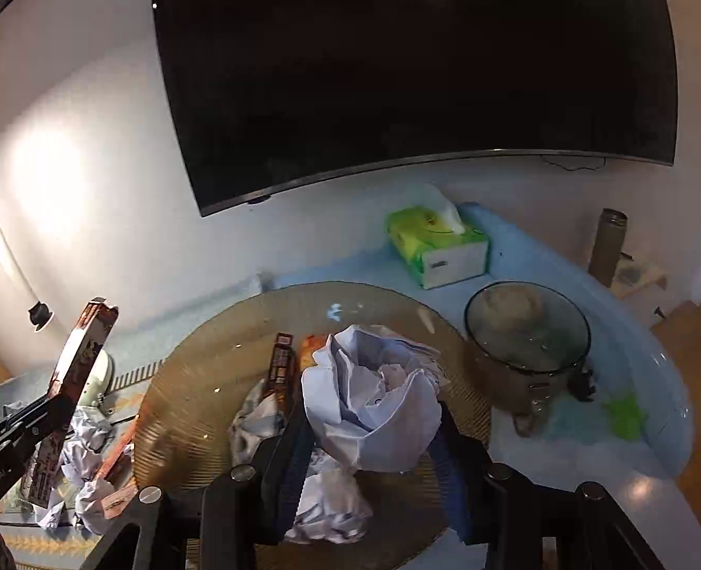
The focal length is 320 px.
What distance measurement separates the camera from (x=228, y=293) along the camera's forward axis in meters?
0.465

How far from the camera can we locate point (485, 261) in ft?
1.342

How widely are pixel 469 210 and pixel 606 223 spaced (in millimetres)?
380

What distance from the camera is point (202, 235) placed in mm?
420

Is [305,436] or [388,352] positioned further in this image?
[388,352]

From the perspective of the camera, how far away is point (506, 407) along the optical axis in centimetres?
23.0

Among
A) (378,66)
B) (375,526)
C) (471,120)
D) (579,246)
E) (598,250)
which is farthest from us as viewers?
(579,246)

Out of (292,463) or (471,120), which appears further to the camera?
(471,120)

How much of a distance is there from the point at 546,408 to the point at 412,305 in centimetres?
14.5

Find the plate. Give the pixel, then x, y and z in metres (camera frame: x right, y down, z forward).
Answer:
(197,386), at (-0.147, 0.091, 0.272)

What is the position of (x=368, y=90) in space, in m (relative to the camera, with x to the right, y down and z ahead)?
(0.015, -0.197, 0.284)

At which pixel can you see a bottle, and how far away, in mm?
(608, 242), 534 mm

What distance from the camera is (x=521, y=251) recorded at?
345mm

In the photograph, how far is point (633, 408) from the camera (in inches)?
7.63

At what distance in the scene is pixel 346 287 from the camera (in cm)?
31.8

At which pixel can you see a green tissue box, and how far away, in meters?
[435, 244], 0.387 meters

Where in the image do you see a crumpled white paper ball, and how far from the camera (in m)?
[378, 401], 0.102 m

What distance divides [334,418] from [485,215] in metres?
0.381

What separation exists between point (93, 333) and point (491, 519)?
0.237m

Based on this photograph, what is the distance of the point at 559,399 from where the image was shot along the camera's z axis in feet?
0.781

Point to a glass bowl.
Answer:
(527, 331)

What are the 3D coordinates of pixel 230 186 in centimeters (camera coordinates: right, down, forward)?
(-12.1, -10.2, 30.1)
